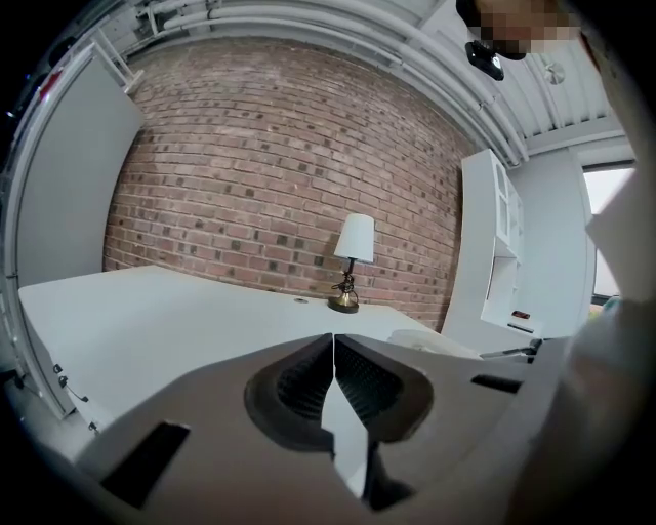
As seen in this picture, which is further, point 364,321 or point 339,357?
point 364,321

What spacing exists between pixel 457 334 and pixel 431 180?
102.2cm

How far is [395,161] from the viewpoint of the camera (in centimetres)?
76.6

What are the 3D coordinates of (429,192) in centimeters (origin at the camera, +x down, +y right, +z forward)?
(-44.6, 64.4, 85.3)

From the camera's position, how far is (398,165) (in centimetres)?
77.3

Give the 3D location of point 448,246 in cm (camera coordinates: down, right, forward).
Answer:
(-10.2, 82.8, 93.2)

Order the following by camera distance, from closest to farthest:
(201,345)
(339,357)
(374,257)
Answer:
(339,357), (201,345), (374,257)

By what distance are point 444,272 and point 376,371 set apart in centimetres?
116.5

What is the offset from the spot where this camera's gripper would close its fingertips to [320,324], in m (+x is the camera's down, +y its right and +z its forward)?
(0.132, -0.038, 0.321)

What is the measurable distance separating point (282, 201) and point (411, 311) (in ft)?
3.09

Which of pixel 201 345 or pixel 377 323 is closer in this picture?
pixel 201 345

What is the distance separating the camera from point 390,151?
0.75 meters

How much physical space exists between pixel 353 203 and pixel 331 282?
0.39 metres

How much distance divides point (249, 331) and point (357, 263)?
1.821ft

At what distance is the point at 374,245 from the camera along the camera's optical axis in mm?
762

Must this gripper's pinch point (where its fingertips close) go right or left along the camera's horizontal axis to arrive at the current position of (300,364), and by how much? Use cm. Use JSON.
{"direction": "left", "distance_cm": 2.3}

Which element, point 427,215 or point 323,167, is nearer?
point 323,167

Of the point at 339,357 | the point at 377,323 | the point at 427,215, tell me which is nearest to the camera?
the point at 339,357

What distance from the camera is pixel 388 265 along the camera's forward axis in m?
0.80

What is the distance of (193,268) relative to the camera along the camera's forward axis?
0.54 metres

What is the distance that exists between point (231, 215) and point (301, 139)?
0.48 meters

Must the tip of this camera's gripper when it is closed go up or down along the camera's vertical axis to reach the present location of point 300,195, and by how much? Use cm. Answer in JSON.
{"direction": "up", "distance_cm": 34.4}

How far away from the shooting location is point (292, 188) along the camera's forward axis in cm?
63.3

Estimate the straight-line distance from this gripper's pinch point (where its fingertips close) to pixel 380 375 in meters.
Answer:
0.05

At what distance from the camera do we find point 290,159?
61.8 cm

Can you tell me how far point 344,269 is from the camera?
726 mm

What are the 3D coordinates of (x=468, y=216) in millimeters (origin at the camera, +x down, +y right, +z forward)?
(-305, 953, 834)
